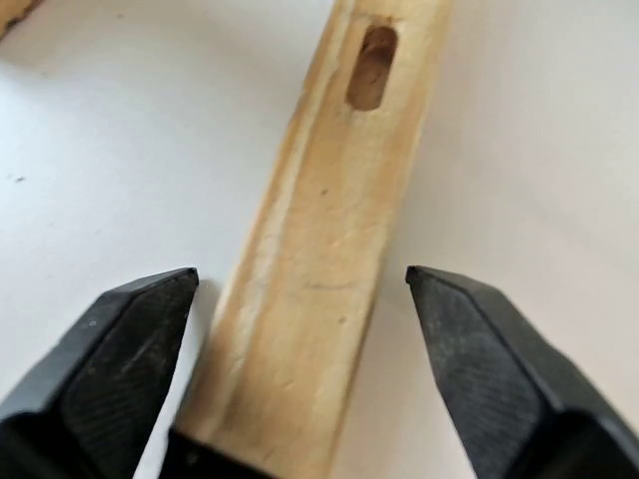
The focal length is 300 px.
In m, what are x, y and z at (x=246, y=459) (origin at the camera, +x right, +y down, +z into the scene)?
(-0.016, 0.048, 0.071)

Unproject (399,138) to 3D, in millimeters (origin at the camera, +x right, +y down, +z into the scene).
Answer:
(26, -35, 90)

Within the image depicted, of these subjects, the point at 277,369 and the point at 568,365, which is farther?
the point at 277,369

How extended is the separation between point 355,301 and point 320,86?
66 millimetres

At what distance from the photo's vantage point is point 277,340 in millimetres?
79

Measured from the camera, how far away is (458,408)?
6.9 cm

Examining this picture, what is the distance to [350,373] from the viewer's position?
3.03 inches

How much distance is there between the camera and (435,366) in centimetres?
8.0

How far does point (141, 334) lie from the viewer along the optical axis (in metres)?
0.070

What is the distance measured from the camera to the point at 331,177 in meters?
0.088

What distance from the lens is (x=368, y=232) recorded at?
85 millimetres

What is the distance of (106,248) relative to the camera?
0.102 metres

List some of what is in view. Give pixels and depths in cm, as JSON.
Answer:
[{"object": "mortise", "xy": [372, 68], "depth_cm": 9.7}]

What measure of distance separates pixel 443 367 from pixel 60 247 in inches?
4.89

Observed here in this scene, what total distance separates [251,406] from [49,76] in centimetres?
14.4

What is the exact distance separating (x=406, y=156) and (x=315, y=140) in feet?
0.090

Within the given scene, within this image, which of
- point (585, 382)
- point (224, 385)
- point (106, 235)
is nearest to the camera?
point (585, 382)
